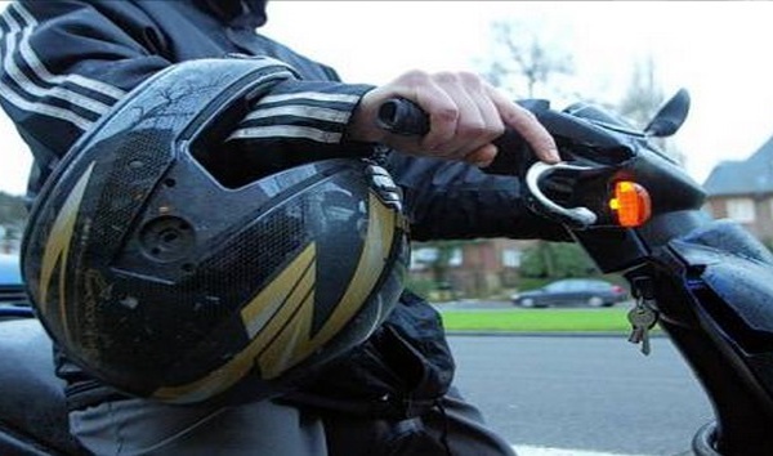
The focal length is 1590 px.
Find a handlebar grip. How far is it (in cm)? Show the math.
Location: (419, 126)
Edge pixels: (379, 108), (532, 162)
Span in pixels = √((532 − 379)² + (162 − 108)²) = 162 px
Actual span ≈ 13.1 cm
Depth = focal length × actual span / span in pixels = 1590 × 13.1 / 162 = 128.6 cm
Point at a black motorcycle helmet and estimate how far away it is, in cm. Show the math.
Location: (208, 249)
Edge pixels: (30, 222), (401, 280)
Span in pixels = √((401 − 30)² + (280 − 222)²) = 376 px
Actual span ≈ 29.8 cm
Depth = focal length × actual span / span in pixels = 1590 × 29.8 / 376 = 126.0 cm
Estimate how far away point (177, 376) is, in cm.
127.4
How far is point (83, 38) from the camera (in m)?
1.406
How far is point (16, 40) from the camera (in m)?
1.435
